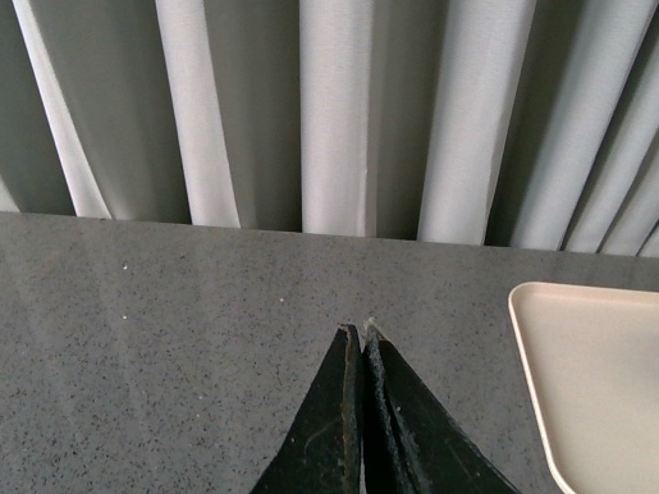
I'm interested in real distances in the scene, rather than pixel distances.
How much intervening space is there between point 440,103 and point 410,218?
14.9cm

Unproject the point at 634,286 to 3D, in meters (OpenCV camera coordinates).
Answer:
(0.300, 0.038, 0.513)

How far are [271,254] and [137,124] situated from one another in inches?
8.02

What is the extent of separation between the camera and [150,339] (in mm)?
433

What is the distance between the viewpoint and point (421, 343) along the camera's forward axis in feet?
1.44

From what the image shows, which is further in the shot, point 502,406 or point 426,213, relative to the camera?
point 426,213

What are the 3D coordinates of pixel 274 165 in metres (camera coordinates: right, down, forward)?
(-0.062, -0.091, 0.567)

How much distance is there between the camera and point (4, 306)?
46.2cm

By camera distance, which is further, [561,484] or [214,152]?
[214,152]

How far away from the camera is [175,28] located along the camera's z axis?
0.44m

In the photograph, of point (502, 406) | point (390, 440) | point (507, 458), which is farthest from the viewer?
point (502, 406)

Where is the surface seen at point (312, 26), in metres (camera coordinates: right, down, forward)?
(-0.015, -0.192, 0.438)

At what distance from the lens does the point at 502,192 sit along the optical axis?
1.871ft

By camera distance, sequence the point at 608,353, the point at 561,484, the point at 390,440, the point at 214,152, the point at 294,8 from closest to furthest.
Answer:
the point at 390,440 → the point at 561,484 → the point at 608,353 → the point at 294,8 → the point at 214,152

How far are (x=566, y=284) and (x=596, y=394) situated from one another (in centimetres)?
12.1

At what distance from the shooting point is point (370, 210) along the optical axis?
0.56 meters

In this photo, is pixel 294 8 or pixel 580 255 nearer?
pixel 294 8

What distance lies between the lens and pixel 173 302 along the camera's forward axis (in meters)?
0.47

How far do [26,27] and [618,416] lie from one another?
58.3cm

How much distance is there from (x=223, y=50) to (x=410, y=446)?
0.45 meters

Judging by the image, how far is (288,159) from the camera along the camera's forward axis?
0.56 meters

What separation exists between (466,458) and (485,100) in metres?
0.45

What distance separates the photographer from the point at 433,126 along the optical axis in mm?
513
